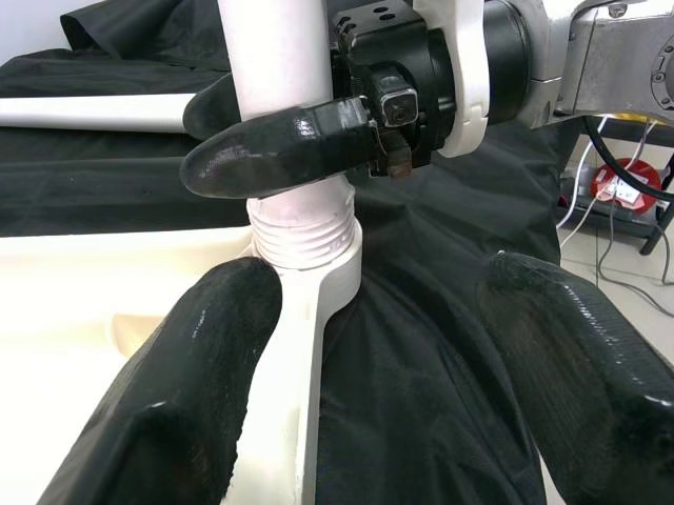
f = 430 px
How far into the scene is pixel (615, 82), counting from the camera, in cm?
16.8

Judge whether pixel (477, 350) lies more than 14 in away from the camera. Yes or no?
no

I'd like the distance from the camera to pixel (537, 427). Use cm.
7.6

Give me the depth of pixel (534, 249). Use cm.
25.3

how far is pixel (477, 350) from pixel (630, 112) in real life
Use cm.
11.7

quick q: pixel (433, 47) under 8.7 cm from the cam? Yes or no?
no

